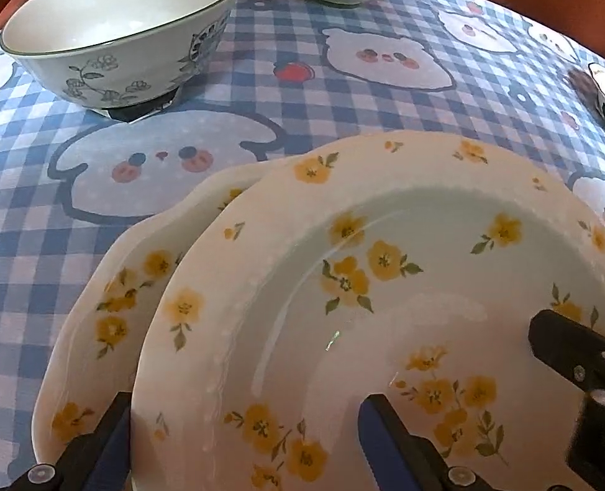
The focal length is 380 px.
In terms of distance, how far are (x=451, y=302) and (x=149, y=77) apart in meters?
0.157

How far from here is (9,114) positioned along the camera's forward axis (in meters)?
0.191

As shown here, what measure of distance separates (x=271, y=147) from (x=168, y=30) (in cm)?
8.3

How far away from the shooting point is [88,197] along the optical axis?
166 mm

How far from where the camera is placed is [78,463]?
0.212 feet

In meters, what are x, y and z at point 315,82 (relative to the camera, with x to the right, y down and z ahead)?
(0.011, -0.104, 0.230)

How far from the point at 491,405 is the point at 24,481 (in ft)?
0.496

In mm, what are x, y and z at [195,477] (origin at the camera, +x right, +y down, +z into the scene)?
(-27, 62, 86)

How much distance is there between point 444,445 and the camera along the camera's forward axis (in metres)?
0.119

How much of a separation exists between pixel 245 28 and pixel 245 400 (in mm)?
261

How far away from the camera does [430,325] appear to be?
0.134 meters

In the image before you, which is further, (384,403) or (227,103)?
(227,103)

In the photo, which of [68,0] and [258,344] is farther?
[68,0]

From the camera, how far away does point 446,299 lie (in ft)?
0.449

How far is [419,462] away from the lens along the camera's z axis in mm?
77

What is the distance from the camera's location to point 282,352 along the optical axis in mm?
117

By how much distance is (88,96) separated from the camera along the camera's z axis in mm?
149

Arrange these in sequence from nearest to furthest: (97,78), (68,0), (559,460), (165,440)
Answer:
(165,440)
(559,460)
(97,78)
(68,0)

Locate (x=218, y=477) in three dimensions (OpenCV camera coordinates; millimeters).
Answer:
(-21, 63, 89)

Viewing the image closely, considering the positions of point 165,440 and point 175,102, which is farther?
point 175,102

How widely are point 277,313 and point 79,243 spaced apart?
0.103 m

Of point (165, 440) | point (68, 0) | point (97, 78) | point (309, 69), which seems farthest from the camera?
point (309, 69)

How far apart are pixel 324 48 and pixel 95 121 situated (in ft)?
0.537
